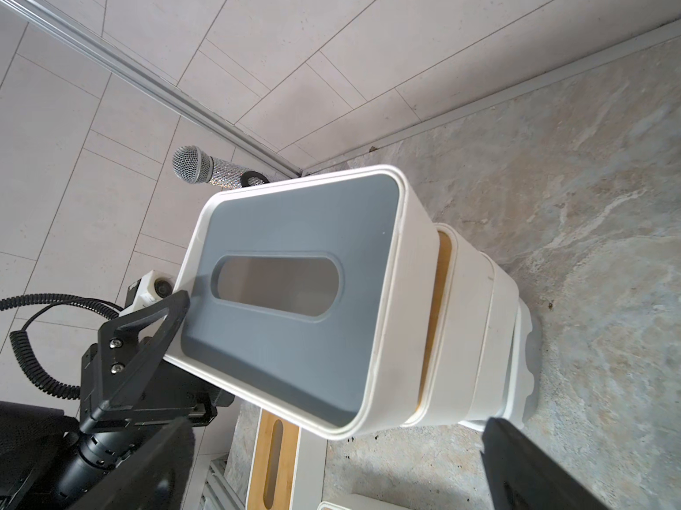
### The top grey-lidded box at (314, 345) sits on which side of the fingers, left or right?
Relative to the end effector, the top grey-lidded box at (314, 345) falls on the left.

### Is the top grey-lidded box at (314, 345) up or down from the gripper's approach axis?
For pointing at the top grey-lidded box at (314, 345), the required vertical shift in the gripper frame is down.

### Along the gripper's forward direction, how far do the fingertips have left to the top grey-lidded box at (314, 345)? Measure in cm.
In the gripper's forward direction, the gap from the tips to the top grey-lidded box at (314, 345) measures 6.2 cm.

